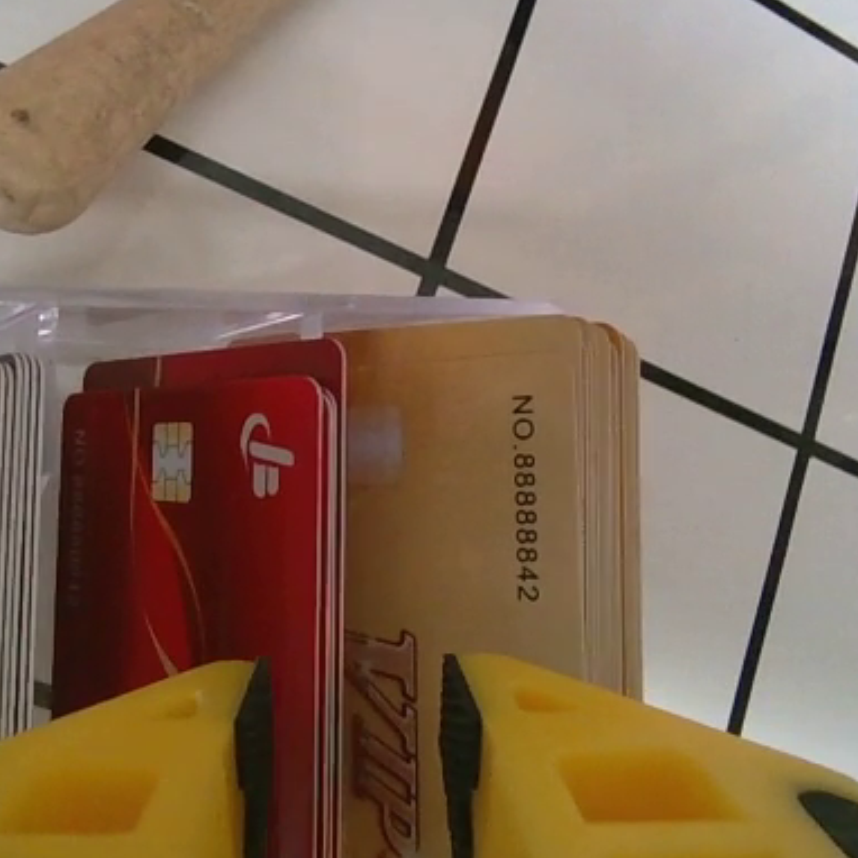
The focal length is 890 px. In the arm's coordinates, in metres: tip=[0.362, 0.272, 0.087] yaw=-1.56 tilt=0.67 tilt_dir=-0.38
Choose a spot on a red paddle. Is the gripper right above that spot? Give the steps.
Red paddle: at (162, 55)
Spot straight below the gripper: (238, 622)
Offset right in the picture ≈ -0.019 m
Offset up in the picture ≈ 0.089 m
Picture right, in the arm's axes = (cos(yaw), sin(yaw)) = (cos(-1.56), sin(-1.56)) = (0.011, -1.000)
Picture up, in the arm's axes = (-sin(yaw), cos(yaw)) = (1.000, 0.011)
Move = offset right × picture right + offset up × picture up = -0.019 × (0.011, -1.000) + 0.089 × (1.000, 0.011) = (0.089, 0.020) m
Target = tip + move = (0.362, 0.272) + (0.089, 0.020) = (0.451, 0.292) m
Length of the move = √(0.089² + 0.020²) = 0.091 m
Lined up (within 0.02 m)? 0.091 ≥ 0.02, so no
